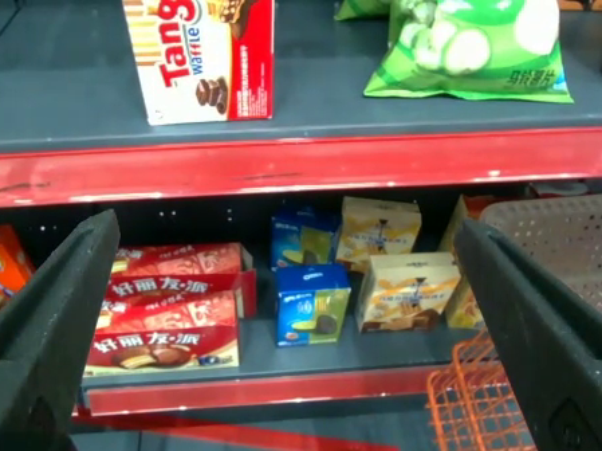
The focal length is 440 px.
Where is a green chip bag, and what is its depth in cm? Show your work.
Location: (463, 46)
Edge pixels: (390, 46), (559, 51)
Apparent size = √((559 − 390)² + (51 − 46)²) = 169 px
Actual size ≈ 13.1 cm
Distance from the camera = focal length × actual size ÷ apparent size = 440 × 13.1 ÷ 169 = 34.1 cm
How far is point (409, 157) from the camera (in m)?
0.318
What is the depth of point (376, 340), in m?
0.647
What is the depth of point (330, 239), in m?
0.640
